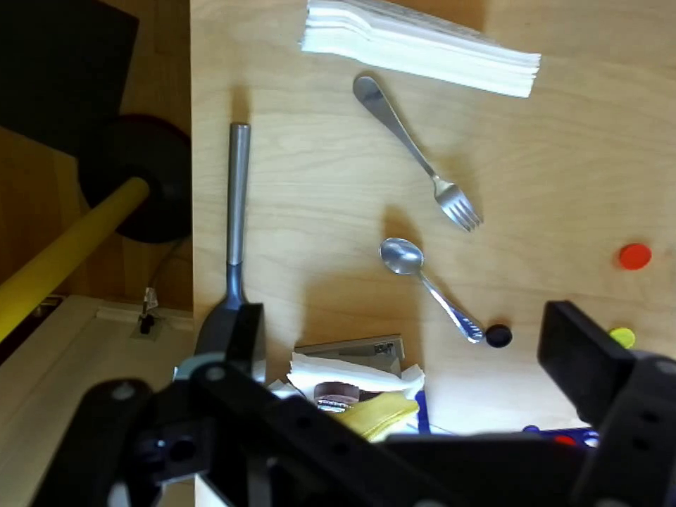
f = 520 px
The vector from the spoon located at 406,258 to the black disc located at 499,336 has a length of 170 millimetres.
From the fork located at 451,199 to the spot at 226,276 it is 281 millimetres.
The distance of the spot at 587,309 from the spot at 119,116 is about 1165 millimetres.
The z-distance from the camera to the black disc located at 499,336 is 657 millimetres.
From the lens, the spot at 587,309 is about 643 millimetres away.
